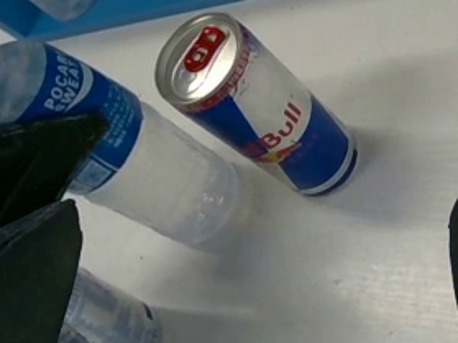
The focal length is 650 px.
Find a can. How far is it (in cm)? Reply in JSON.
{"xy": [217, 74], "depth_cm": 30.3}
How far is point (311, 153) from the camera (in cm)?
36.1
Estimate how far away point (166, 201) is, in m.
0.370
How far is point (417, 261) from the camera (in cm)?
35.4
